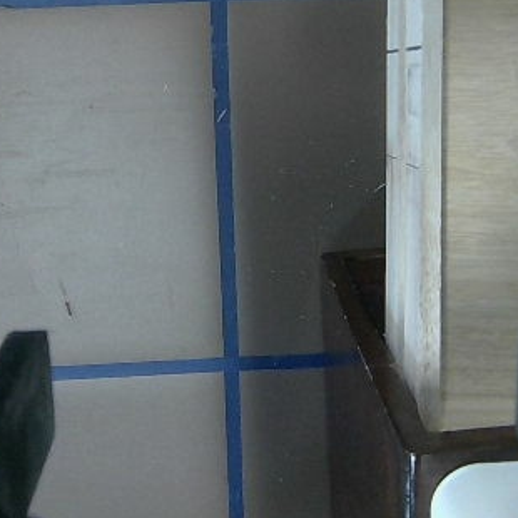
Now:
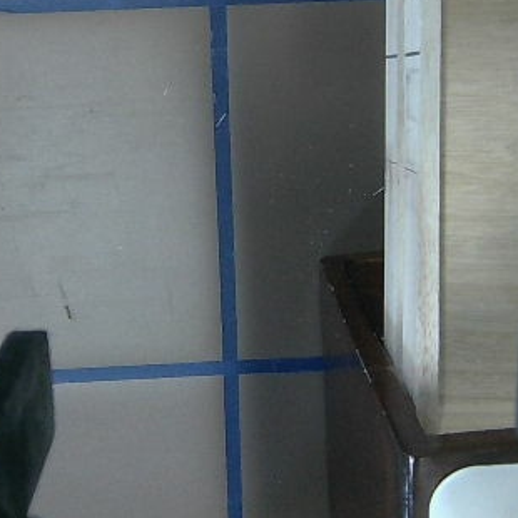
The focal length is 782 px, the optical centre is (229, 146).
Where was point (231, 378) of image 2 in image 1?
[232, 375]
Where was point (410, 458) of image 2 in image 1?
[411, 456]
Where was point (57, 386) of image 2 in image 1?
[57, 384]
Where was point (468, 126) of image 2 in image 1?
[470, 121]
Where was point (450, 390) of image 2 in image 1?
[452, 387]
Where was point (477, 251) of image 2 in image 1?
[478, 247]
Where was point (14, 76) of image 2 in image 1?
[13, 72]
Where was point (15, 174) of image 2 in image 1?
[15, 171]
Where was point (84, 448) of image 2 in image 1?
[85, 445]
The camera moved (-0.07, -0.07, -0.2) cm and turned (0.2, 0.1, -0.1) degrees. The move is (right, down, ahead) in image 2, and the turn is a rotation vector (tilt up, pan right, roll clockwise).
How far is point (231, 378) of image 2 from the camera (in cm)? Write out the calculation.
In image 1: (232, 375)
Lens distortion: small
Without the rotation = (232, 375) rotated by (-0.2, -0.1, 0.1) degrees = (230, 378)
Shift in x = 230 - 231 = -1 px, too small to triangulate
Depth ≈ 50.8 cm
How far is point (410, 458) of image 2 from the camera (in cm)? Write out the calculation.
In image 1: (411, 456)
Lens distortion: small
Without the rotation = (411, 456) rotated by (-0.2, -0.1, 0.1) degrees = (409, 459)
Shift in x = 409 - 410 = -1 px, too small to triangulate
Depth ≈ 29.8 cm
